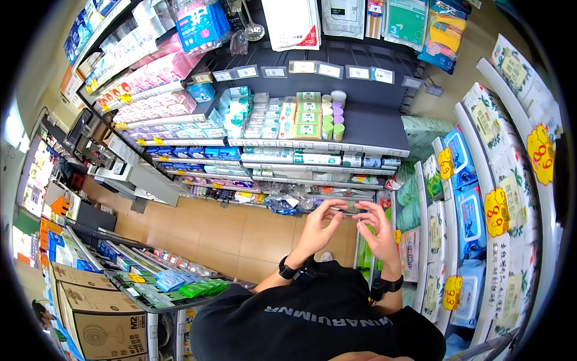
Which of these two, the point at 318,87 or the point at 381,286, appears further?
the point at 318,87

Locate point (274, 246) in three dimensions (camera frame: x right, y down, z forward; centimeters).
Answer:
(-10.5, 64.8, 173.2)

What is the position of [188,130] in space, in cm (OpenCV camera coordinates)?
(-51.1, -25.9, 86.7)

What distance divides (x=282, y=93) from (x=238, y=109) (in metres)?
0.251

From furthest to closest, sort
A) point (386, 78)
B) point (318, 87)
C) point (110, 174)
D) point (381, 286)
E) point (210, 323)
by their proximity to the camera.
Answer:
1. point (110, 174)
2. point (318, 87)
3. point (386, 78)
4. point (381, 286)
5. point (210, 323)

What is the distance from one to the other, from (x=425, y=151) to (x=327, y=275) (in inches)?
35.35

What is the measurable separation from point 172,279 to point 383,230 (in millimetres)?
922

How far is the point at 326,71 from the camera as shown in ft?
1.489

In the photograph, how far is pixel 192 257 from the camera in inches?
62.26

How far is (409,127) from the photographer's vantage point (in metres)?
0.780

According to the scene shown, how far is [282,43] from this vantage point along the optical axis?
1.407 ft

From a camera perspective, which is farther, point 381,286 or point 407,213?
point 407,213

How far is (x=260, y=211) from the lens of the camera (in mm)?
1855

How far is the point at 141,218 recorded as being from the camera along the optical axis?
6.432ft

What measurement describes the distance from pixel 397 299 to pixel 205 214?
6.133 feet

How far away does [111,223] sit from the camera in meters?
1.822

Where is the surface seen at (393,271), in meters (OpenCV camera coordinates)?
(0.249, 0.210, 0.335)

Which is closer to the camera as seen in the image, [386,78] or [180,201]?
[386,78]

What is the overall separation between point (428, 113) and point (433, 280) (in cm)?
81.6

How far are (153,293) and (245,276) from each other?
1096 mm

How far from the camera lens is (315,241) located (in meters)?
0.397

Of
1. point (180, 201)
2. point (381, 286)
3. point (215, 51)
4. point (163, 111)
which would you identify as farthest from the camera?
point (180, 201)

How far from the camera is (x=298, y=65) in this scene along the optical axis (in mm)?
468
